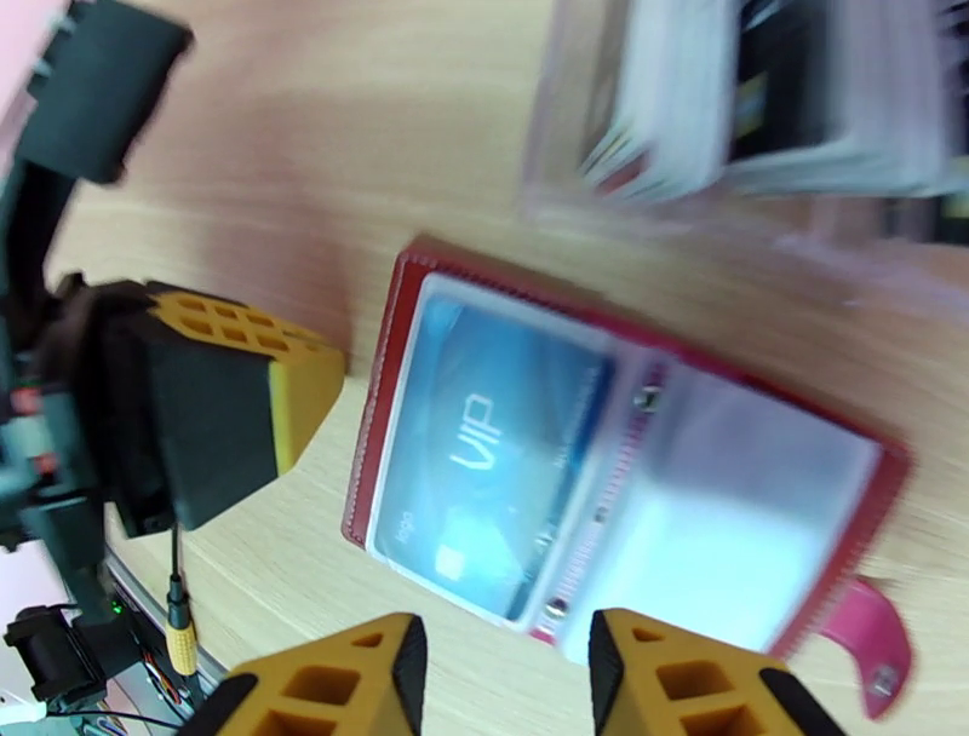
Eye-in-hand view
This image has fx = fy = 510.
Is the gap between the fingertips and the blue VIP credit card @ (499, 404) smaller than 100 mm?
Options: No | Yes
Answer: Yes
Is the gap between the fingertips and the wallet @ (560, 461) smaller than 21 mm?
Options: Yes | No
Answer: No
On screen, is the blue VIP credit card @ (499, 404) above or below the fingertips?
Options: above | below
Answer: above
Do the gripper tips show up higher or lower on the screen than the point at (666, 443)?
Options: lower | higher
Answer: lower
